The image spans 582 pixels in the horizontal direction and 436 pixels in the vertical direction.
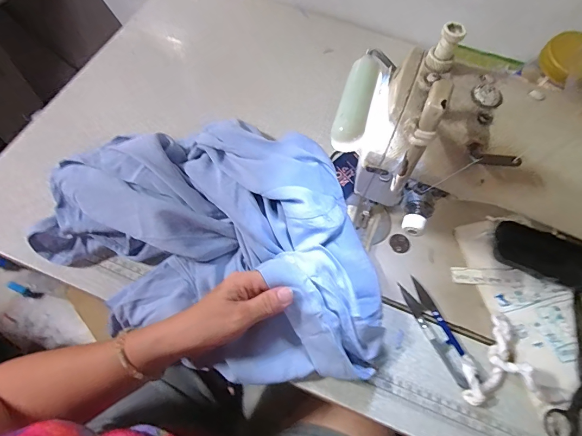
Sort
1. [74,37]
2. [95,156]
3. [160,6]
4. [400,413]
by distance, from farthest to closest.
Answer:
[74,37] → [160,6] → [95,156] → [400,413]

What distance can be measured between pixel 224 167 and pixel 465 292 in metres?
0.302

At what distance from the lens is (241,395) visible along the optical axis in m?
1.021

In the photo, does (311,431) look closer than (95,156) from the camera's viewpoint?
No

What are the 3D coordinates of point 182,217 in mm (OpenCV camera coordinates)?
(-110, -1, 375)

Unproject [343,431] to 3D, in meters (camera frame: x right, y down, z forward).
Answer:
(0.071, 0.292, 0.508)

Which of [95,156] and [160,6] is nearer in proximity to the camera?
[95,156]

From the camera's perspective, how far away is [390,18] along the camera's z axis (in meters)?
0.565

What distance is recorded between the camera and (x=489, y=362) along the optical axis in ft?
1.243

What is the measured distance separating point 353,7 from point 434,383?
0.538m

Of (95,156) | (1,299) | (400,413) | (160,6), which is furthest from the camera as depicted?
(1,299)

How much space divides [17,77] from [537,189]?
93.1 cm

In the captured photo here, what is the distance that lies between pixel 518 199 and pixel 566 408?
239 mm

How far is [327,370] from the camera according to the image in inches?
13.83

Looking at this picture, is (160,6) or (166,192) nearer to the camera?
(166,192)

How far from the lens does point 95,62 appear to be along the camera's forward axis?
555 millimetres

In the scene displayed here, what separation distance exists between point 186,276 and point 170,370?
233mm

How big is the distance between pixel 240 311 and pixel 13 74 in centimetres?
76.7

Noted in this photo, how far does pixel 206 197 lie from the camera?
0.402 m

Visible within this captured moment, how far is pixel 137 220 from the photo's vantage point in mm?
374

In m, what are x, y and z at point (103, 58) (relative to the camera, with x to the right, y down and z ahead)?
(-0.282, -0.239, 0.558)

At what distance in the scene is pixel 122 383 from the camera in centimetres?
35.5

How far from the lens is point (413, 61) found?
0.885 feet
